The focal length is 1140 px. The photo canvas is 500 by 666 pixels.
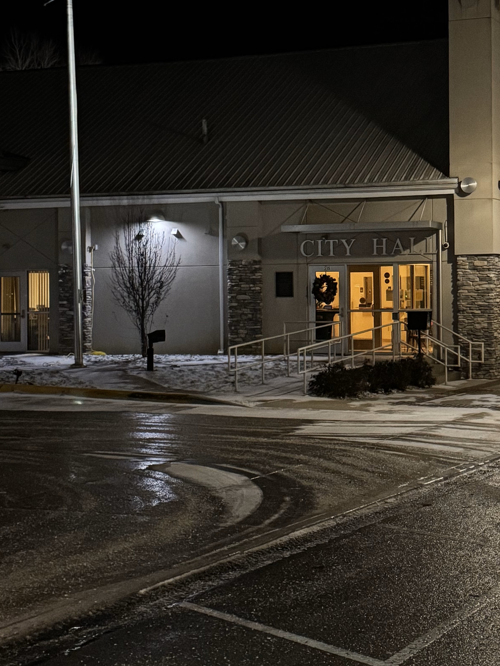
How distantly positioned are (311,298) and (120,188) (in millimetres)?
5956

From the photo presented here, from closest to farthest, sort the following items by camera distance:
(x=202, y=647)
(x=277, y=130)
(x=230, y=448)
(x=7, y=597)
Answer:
(x=202, y=647), (x=7, y=597), (x=230, y=448), (x=277, y=130)

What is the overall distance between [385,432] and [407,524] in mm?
6637

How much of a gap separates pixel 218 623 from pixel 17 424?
11301mm

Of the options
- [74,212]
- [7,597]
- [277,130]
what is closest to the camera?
[7,597]

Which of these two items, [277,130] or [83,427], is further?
[277,130]

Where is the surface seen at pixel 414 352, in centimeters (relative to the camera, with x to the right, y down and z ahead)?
(387, 45, 2684)

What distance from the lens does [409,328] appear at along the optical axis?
26747mm

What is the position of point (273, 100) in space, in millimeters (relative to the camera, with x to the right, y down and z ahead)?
(657, -6586, 32094)

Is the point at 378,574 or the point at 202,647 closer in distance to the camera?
the point at 202,647

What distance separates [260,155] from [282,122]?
5.35 feet

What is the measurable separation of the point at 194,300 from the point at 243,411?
10.3 meters

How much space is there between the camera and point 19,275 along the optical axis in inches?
1256

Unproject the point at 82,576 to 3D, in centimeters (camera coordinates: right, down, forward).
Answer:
(-125, 182, 882)

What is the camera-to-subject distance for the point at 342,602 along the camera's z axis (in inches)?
310

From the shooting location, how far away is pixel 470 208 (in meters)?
26.5

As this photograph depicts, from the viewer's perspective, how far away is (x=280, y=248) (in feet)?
95.1

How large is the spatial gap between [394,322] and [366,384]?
3.63 meters

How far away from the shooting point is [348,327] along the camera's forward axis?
28.5 metres

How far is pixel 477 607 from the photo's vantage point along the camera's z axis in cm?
761

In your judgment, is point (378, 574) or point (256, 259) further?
point (256, 259)

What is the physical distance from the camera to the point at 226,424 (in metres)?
18.1

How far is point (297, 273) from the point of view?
94.6 ft
